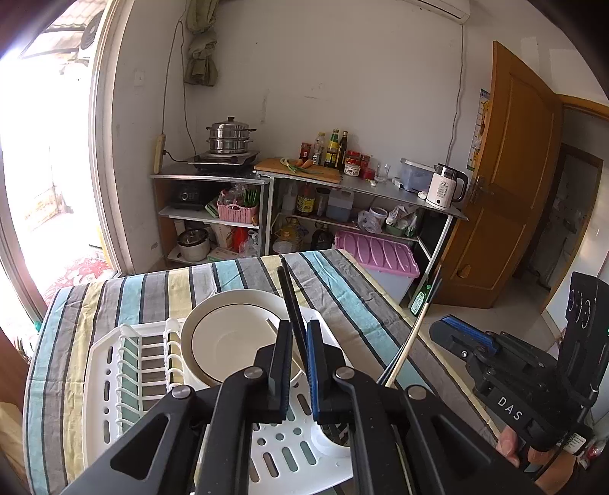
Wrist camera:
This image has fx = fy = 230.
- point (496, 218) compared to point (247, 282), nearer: point (247, 282)
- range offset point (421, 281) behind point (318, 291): 0.91 m
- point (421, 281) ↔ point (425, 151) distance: 0.89 m
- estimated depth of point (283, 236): 1.49 m
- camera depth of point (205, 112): 1.28 m
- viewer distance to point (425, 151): 1.30 m
